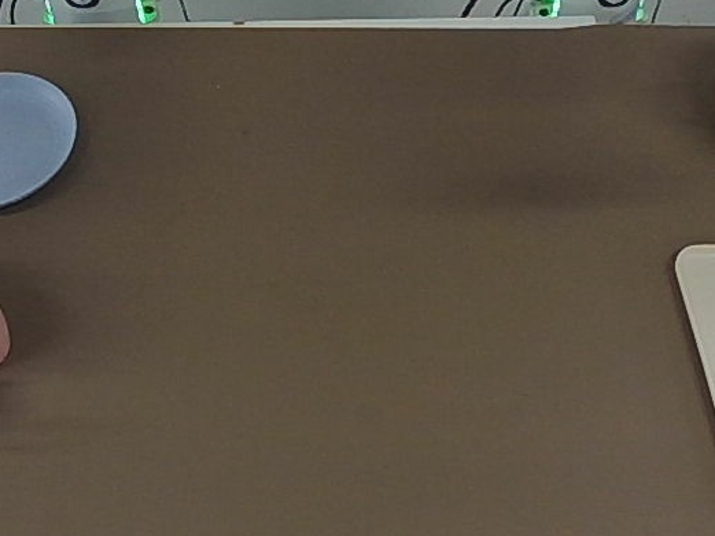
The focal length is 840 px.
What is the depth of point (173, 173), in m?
1.086
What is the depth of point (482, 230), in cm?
104.5
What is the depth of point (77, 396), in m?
0.911
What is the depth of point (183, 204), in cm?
106.2
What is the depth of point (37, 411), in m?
0.900
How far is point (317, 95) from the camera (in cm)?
117.2
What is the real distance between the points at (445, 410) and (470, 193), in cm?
29.3
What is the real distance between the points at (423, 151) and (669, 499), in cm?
50.2
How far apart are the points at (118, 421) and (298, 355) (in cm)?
20.3
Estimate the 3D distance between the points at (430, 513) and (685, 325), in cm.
36.7
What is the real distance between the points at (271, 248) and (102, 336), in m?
0.219
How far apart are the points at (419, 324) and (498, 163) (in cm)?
26.1
